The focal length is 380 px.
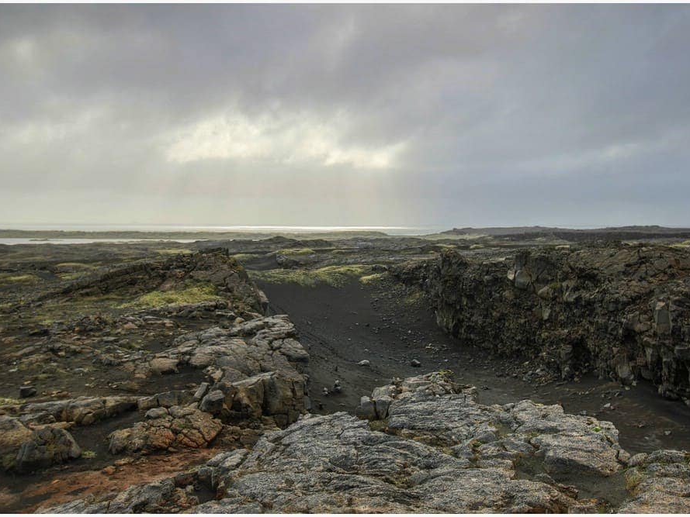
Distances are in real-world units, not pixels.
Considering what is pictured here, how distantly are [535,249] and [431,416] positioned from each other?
1816 cm

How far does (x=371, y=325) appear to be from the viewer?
3420 cm

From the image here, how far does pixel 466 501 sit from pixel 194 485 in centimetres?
639

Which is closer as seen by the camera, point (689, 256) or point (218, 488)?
point (218, 488)

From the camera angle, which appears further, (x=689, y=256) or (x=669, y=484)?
(x=689, y=256)

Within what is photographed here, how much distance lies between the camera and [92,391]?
46.4 feet

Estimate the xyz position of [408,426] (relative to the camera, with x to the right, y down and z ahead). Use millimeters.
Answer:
(2124, 5600, 12584)

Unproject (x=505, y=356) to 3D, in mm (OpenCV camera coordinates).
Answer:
(10949, 6687, 25544)

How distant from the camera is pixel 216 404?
42.1ft

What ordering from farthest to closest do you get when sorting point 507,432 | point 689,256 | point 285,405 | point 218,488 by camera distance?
point 689,256, point 285,405, point 507,432, point 218,488

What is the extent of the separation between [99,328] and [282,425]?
12447mm

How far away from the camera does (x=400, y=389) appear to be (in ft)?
53.8

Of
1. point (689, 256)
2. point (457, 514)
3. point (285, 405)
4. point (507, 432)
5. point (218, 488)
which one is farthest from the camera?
point (689, 256)

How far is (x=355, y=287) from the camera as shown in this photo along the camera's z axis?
4385cm

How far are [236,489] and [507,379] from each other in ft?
60.1

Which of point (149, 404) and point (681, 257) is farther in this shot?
point (681, 257)

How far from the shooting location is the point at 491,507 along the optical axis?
799cm

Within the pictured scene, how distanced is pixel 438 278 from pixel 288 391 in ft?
72.2

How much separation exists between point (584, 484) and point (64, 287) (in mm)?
35346

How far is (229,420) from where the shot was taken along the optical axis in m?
12.9

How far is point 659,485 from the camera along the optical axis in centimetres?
825

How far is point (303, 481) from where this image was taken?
913cm

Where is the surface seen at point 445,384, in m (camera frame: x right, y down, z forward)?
(4.38, 5.49, 16.33)
